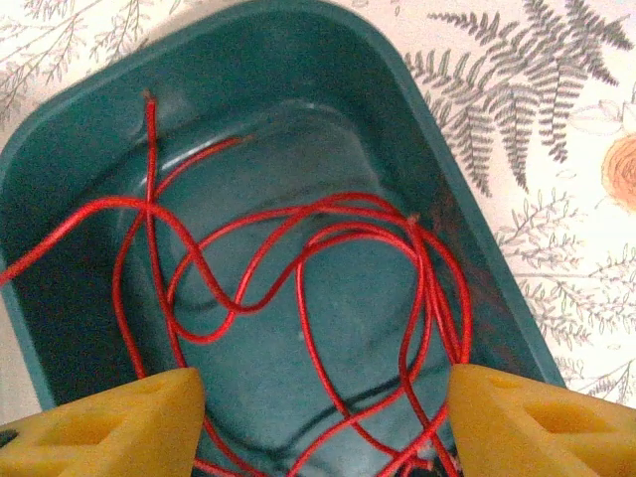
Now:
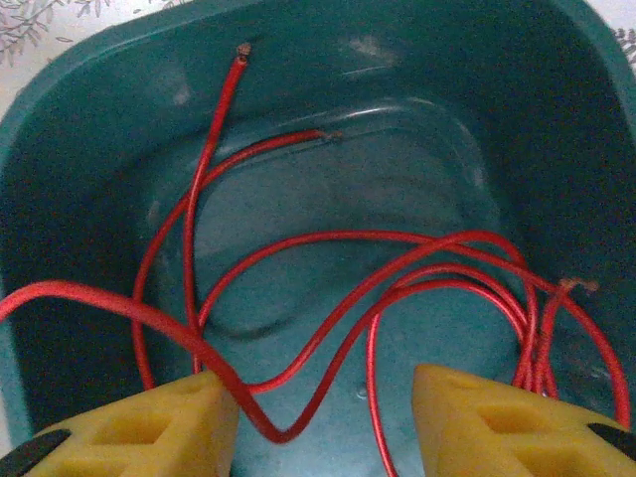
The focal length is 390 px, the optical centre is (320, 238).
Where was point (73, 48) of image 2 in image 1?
[32, 113]
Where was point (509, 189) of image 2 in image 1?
[384, 155]
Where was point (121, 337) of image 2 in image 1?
[108, 314]
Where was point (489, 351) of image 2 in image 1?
[396, 285]
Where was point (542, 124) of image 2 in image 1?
[379, 103]
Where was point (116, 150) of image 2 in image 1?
[81, 178]
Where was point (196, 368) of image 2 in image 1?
[171, 336]
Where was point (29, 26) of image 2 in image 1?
[11, 97]
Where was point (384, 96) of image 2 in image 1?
[279, 102]
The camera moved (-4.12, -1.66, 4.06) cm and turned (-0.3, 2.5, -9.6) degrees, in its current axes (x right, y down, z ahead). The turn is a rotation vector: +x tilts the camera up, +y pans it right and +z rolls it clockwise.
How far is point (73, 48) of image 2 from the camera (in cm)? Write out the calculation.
Same point in image 1: (32, 113)
Lens distortion: small
Corrected for the turn = (32, 113) rotated by (0.3, -2.5, 9.6) degrees = (31, 57)
Parallax in x = 31 - 73 = -42 px
Pixels from centre = 31 - 320 = -289 px
Depth = (focal length × move right - pixels from centre × move ahead) / parallax = (390 × (-4.12) - (-289) × 4.06) / (-42) = (-1606.8 - (-1173.34)) / (-42) = -433.46 / (-42) = 10.3 cm
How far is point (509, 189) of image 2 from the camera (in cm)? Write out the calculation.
Same point in image 1: (384, 155)
Lens distortion: small
Corrected for the turn = (384, 155) rotated by (0.3, -2.5, 9.6) degrees = (380, 164)
Parallax in x = 380 - 509 = -129 px
Pixels from centre = 380 - 320 = 60 px
Depth = (focal length × move right - pixels from centre × move ahead) / parallax = (390 × (-4.12) - 60 × 4.06) / (-129) = (-1606.8 - 243.6) / (-129) = -1850.4 / (-129) = 14.3 cm
